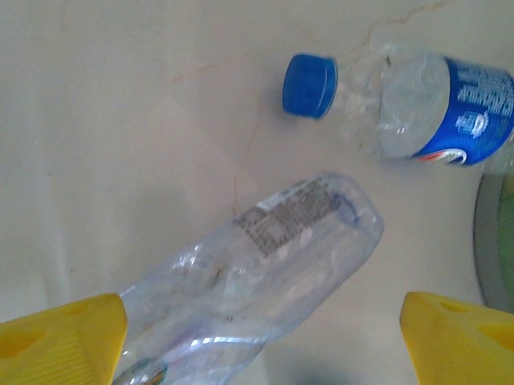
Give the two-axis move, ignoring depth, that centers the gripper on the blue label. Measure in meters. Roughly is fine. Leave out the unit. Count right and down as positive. 0.11, -0.04
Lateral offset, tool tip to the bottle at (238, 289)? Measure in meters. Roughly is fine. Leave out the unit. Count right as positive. -0.01
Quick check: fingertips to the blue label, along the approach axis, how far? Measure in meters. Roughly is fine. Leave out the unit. 0.08
